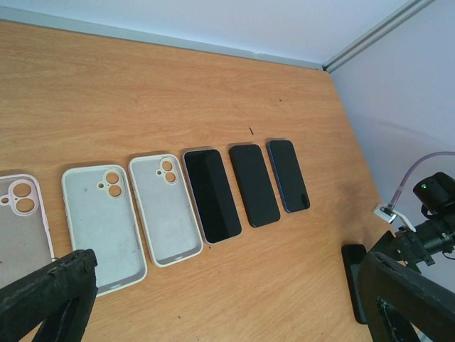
how long is the dark phone near column 214, row 199
A: 707 mm
B: 414 mm
C: 243 mm
D: 142 mm
-> D: 142 mm
